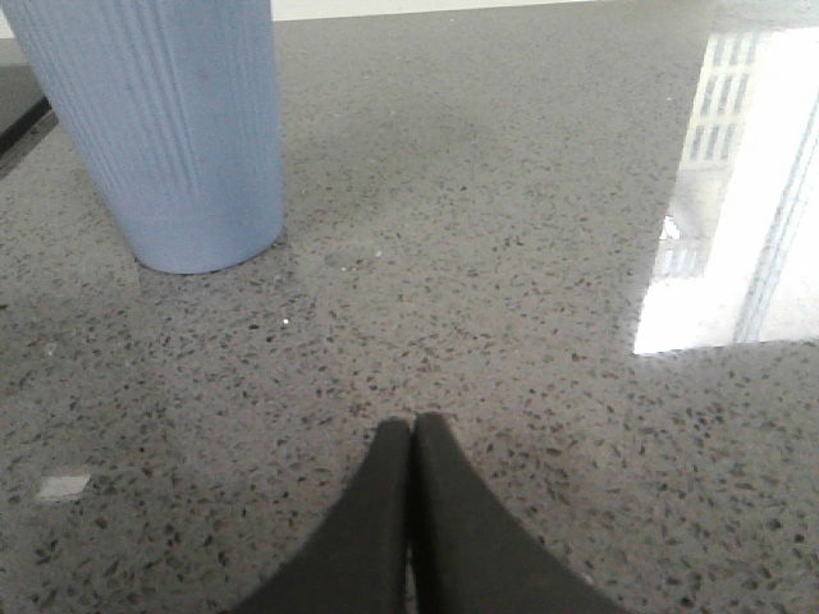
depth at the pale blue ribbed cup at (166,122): 18.5 centimetres
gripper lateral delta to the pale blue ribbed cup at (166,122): 7.2 centimetres to the left
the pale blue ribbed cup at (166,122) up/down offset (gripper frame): 5.3 centimetres up
